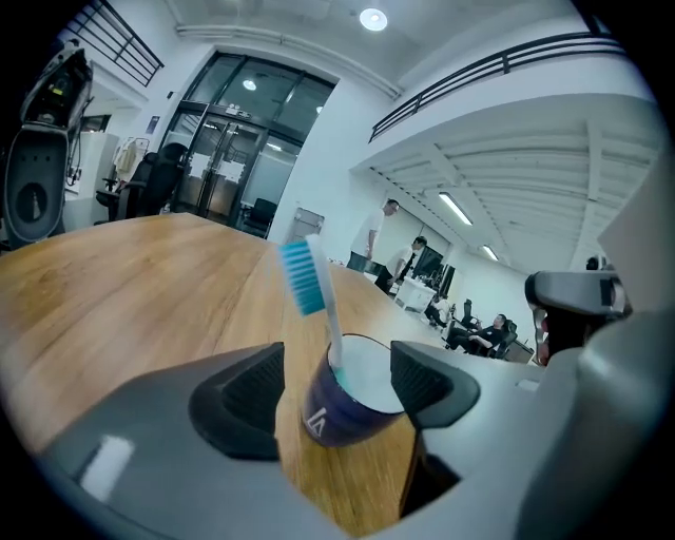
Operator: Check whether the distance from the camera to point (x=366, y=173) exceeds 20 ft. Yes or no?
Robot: no
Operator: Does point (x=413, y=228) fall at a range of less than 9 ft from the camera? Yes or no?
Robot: no
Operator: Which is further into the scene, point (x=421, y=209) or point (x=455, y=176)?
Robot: point (x=421, y=209)
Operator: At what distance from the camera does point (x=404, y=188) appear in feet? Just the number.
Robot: 12.4
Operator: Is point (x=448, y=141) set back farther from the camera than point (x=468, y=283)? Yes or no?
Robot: no
